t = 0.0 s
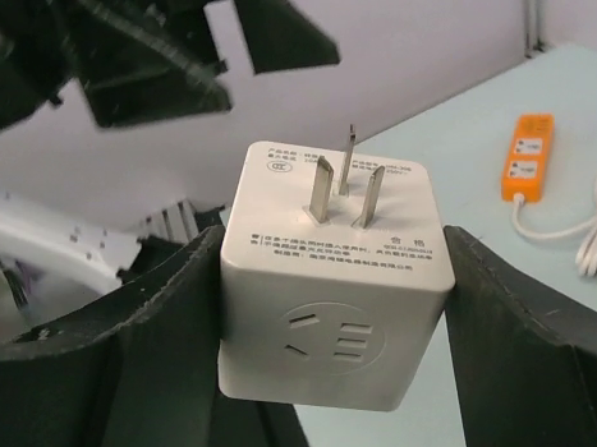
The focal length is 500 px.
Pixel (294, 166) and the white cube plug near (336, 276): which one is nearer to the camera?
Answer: The white cube plug near (336, 276).
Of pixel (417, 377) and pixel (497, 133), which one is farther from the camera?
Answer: Pixel (497, 133).
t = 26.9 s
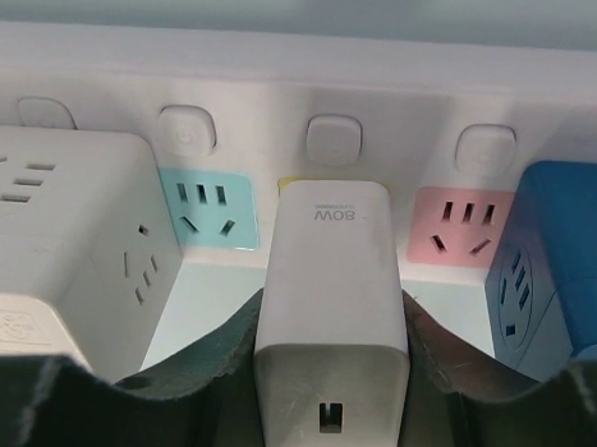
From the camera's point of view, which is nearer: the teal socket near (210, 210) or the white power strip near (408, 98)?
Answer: The white power strip.
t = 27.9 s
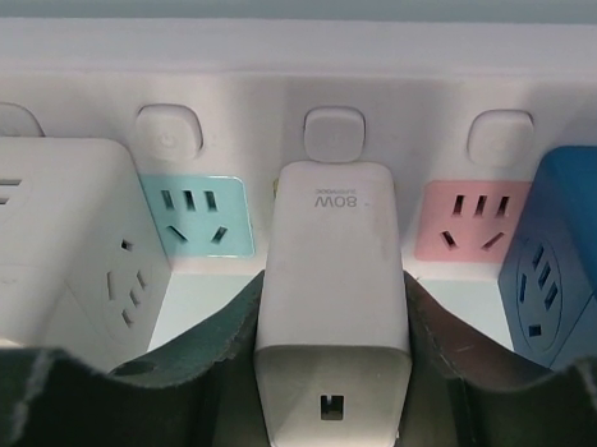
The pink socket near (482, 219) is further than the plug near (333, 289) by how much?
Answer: 1.2 inches.
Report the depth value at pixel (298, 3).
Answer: 5.3 inches.
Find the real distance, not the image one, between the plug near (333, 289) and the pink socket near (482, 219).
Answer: 2.2 inches.
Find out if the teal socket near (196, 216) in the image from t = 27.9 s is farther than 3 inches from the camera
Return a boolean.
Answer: True
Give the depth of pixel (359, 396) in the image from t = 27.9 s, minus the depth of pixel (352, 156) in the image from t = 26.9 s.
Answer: -0.9 inches.
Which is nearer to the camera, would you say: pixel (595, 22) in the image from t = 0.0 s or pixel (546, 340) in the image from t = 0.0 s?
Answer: Pixel (546, 340) in the image from t = 0.0 s.
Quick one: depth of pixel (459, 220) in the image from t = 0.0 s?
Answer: 27.6 inches.
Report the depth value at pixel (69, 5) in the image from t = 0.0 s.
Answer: 10.9 inches.
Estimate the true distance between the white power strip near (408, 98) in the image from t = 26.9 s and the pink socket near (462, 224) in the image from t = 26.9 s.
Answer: 1.7 inches.
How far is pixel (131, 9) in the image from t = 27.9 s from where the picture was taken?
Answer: 5.6 inches.
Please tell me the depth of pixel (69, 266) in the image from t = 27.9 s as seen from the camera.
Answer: 4.2 inches.
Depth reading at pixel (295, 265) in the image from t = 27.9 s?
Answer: 4.5 inches.
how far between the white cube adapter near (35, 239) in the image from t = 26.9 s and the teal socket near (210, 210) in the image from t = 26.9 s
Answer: 2.1 inches.
